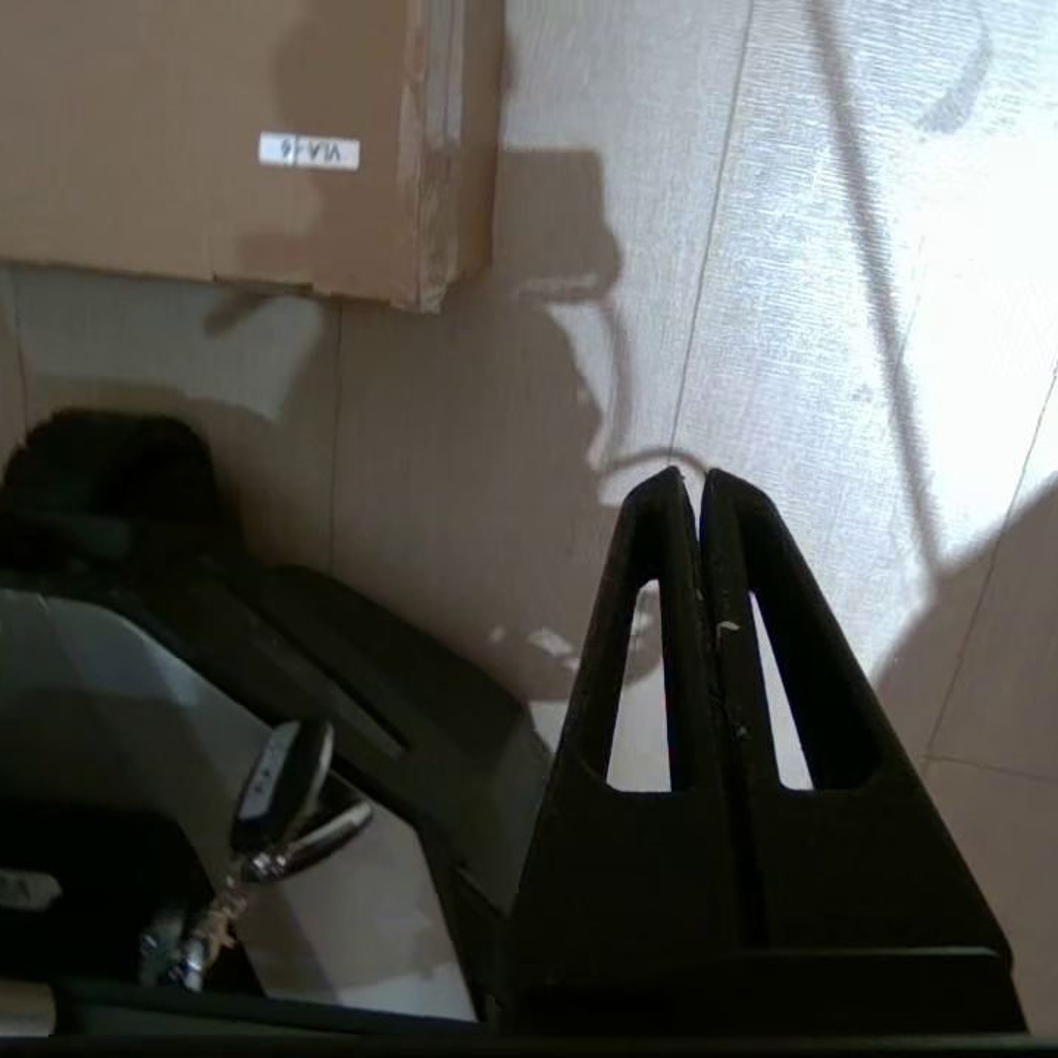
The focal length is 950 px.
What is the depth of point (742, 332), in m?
0.56
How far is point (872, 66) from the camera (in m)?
0.50
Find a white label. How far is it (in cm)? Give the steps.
Position in the image: (296, 152)
Edge pixels: (258, 148), (358, 154)
Size in pixels = √((358 - 258)² + (154 - 148)²) = 100 px
Real size ≈ 4.1 cm
Depth = focal length · real size / size in pixels = 950 · 4.1 / 100 = 38.9 cm
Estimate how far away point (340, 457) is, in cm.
60.5
